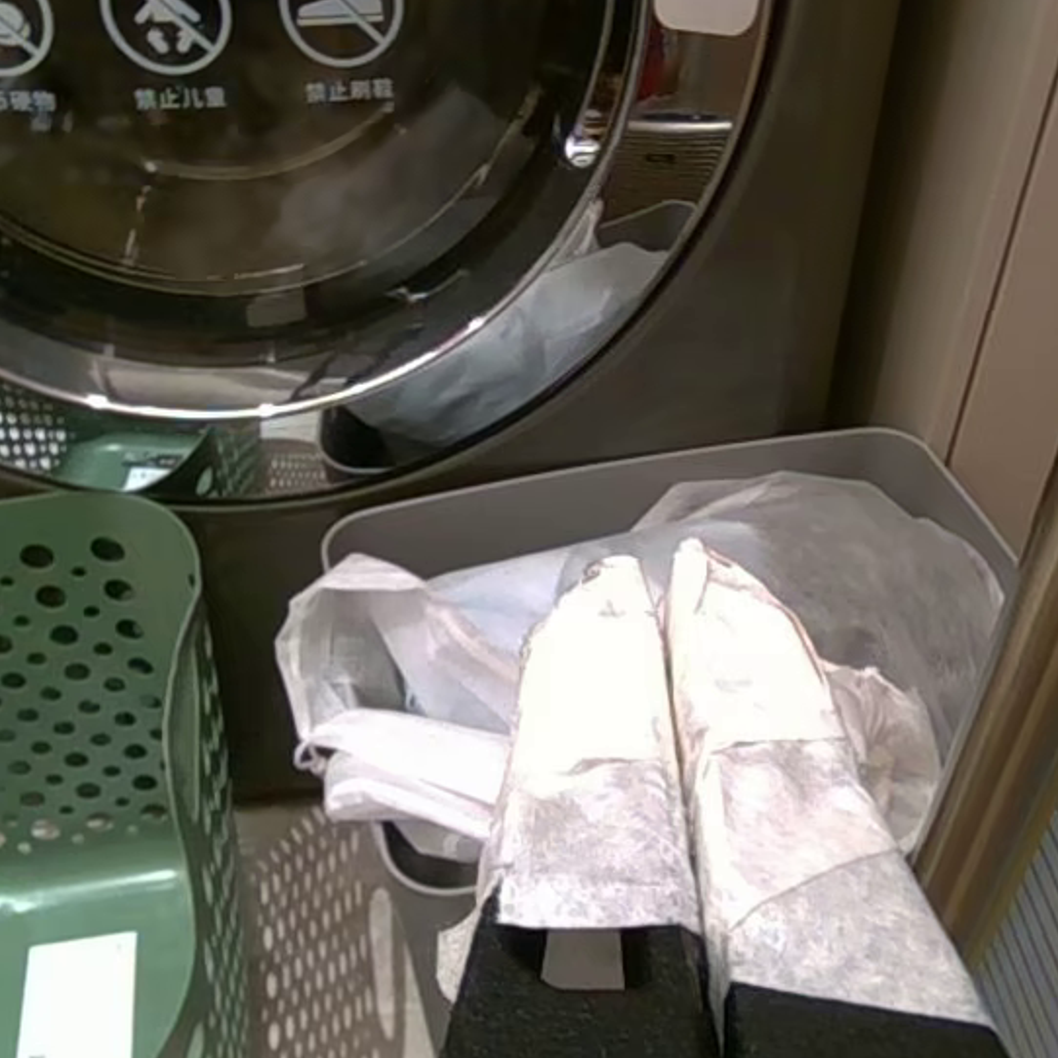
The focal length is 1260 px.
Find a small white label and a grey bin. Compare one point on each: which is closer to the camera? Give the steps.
Small white label: at (77, 976), depth ≈ 82.3 cm
Grey bin: at (442, 533), depth ≈ 71.8 cm
Comparison: 71.8 < 82.3
Closer to the camera: grey bin
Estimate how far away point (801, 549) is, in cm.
63.3
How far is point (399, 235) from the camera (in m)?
0.622
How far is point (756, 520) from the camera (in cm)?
65.2
